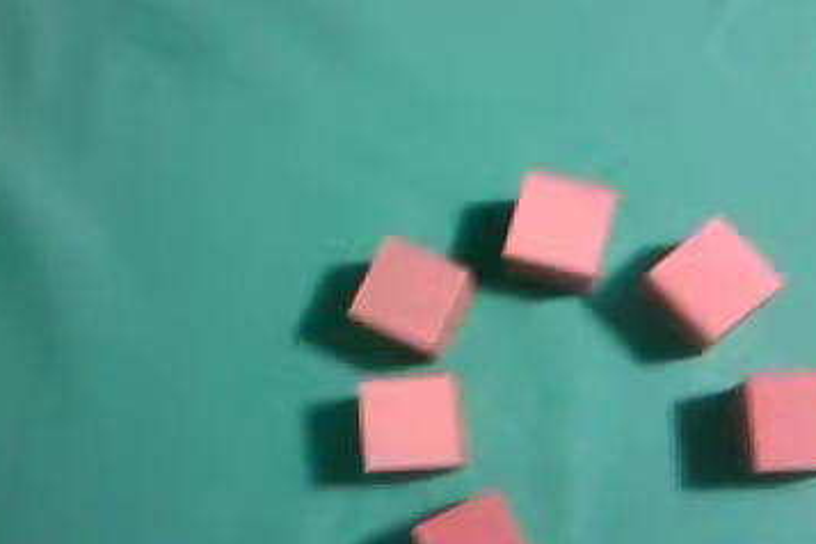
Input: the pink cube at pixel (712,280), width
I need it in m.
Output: The breadth of the pink cube at pixel (712,280) is about 0.032 m.
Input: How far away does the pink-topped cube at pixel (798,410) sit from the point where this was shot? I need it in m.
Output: Measured from the camera, the pink-topped cube at pixel (798,410) is 0.351 m away.
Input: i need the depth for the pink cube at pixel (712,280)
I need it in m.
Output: Measured from the camera, the pink cube at pixel (712,280) is 0.357 m away.
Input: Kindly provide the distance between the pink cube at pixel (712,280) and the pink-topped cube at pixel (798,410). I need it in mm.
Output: The estimated distance from the pink-topped cube at pixel (798,410) to the pink cube at pixel (712,280) is 49 mm.
